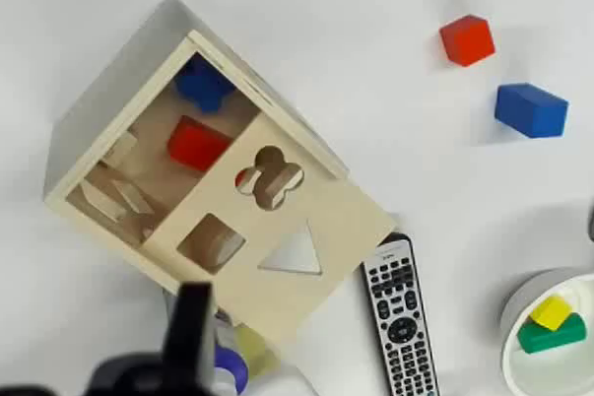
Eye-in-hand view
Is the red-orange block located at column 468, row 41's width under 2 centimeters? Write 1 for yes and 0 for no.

0

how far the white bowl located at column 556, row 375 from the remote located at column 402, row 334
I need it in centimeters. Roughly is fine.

Best guess: 19 centimeters.

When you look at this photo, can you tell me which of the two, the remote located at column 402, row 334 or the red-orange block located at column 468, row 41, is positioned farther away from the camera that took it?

That would be the remote.

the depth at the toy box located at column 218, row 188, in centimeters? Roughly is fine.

It's 47 centimeters away.

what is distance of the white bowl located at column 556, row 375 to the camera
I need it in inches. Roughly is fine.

Close to 29 inches.

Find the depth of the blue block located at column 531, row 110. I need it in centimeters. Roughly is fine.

Roughly 58 centimeters.

